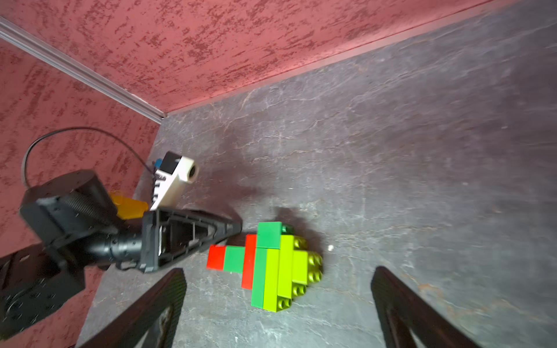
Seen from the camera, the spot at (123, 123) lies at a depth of 26.6 inches.
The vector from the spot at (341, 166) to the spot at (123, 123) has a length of 29.6 inches.
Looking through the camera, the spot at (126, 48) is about 18.1 inches away.
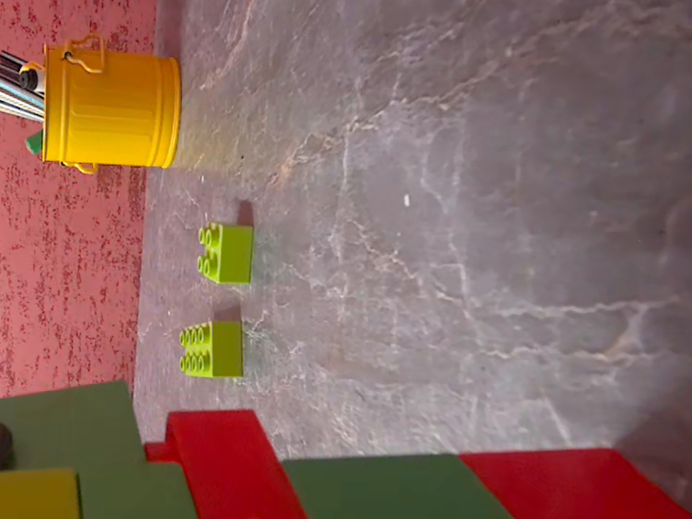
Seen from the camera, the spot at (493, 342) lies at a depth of 7.5 inches.
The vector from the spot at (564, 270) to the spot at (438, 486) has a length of 2.6 inches.
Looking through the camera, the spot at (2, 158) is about 25.7 inches away.
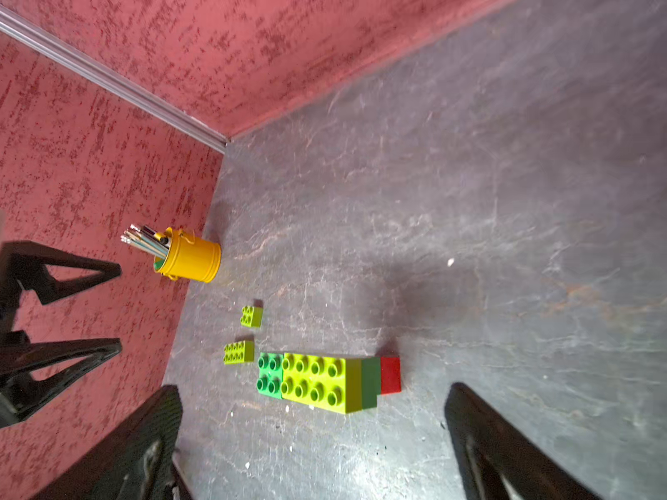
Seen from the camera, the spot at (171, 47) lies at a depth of 20.0 inches.
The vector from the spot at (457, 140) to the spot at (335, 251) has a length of 7.8 inches.
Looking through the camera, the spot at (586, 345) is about 8.9 inches away.
